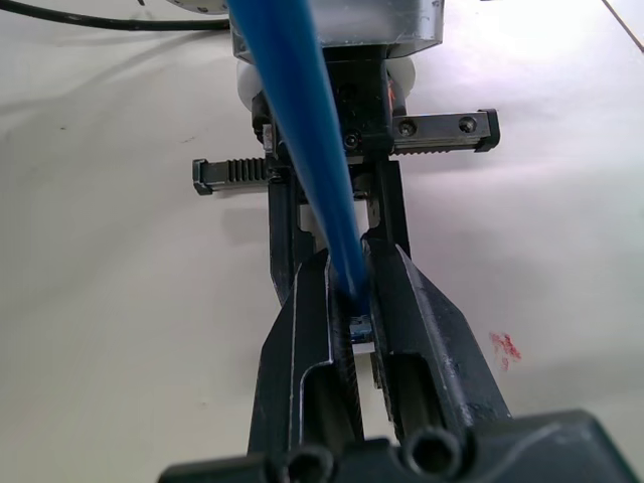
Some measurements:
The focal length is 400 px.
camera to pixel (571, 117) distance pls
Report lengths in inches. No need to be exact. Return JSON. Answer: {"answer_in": 8}
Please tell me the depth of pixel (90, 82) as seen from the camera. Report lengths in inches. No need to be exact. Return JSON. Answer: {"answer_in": 8}
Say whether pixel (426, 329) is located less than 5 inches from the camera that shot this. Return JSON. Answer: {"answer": true}
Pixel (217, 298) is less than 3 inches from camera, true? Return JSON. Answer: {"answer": false}
